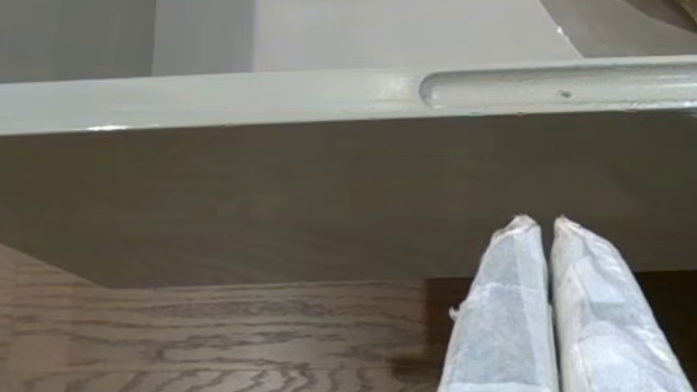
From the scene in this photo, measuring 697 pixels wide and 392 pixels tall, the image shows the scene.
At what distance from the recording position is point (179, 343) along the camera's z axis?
899 mm

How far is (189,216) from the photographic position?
37.7 cm

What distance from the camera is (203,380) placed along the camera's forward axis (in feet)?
2.889

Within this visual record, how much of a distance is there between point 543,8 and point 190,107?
0.945 ft

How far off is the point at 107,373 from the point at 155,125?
0.675 metres

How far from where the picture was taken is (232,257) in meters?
0.438

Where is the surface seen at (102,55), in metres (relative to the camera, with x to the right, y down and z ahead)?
(-0.124, -0.071, 0.472)

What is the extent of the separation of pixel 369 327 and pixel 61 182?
1.842 feet

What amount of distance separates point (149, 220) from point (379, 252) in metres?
0.111

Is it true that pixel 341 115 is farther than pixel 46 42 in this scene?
No

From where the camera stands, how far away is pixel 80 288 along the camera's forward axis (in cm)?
93.7

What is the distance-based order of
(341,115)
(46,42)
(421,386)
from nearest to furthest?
(341,115), (46,42), (421,386)

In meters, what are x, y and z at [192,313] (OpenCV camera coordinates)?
(-0.159, 0.124, 0.907)

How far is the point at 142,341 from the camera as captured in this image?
90.7 centimetres

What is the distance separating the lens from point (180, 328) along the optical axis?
2.965ft

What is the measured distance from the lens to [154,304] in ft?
2.993

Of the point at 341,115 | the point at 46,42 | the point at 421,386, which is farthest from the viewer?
the point at 421,386

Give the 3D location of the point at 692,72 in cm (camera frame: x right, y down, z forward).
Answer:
(10.8, -3.9, 25.9)

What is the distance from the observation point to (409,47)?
51.2 cm

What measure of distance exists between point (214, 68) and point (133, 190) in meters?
0.198

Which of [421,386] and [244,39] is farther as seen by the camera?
[421,386]

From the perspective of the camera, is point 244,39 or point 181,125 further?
point 244,39

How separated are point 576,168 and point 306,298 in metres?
0.603
